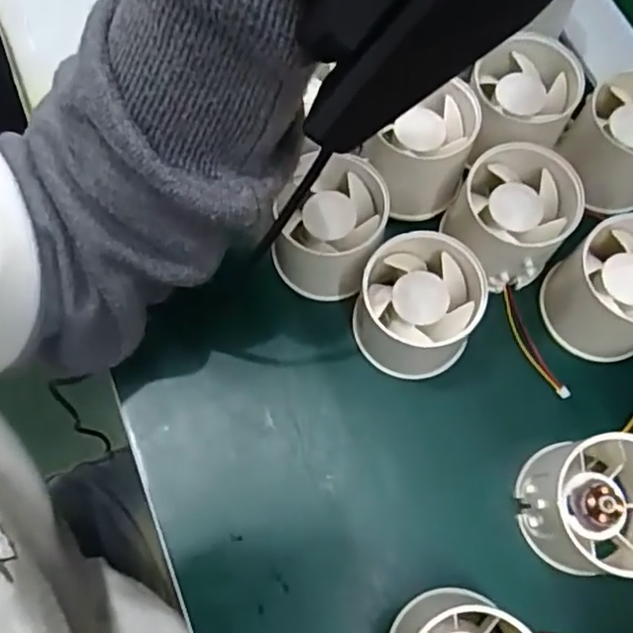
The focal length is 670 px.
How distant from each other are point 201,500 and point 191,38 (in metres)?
0.20

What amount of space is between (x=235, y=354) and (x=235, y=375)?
11 millimetres

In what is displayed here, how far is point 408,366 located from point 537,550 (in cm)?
9.7

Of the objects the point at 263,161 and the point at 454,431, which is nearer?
the point at 263,161

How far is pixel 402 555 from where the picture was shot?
0.959ft

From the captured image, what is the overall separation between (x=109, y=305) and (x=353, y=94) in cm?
13.6

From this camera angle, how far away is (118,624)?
15.46 inches

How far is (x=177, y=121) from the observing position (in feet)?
0.68

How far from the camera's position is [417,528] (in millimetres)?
296

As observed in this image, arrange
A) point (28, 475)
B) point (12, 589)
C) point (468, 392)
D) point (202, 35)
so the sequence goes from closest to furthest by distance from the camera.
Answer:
point (202, 35), point (12, 589), point (28, 475), point (468, 392)

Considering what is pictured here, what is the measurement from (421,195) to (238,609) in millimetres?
204

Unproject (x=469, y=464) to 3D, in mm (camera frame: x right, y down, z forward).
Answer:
(70, 67, 306)

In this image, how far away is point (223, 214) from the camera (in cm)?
22.3

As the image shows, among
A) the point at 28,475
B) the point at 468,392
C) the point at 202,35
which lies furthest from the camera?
the point at 468,392

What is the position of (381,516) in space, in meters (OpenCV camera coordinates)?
(0.029, 0.089, 0.298)

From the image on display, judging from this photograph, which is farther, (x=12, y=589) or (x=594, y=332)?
(x=594, y=332)

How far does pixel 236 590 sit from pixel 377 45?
0.23 metres

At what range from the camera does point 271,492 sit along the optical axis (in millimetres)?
300

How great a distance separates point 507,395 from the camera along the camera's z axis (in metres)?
0.32

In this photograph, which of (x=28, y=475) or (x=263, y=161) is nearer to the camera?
(x=263, y=161)

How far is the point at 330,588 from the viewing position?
0.948 ft

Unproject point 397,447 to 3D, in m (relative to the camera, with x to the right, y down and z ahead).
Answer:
(0.037, 0.060, 0.308)

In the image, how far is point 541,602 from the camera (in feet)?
0.94
